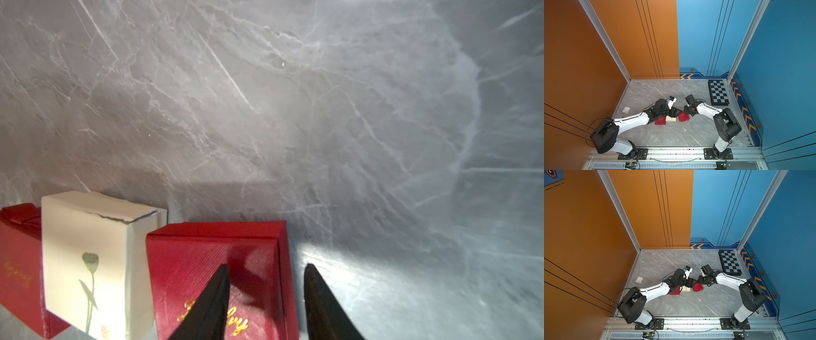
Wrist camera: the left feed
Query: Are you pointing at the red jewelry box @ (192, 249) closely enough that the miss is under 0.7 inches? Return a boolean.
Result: false
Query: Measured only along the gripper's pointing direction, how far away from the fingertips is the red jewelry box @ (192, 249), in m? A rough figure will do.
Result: Roughly 0.01 meters ahead of the tips.
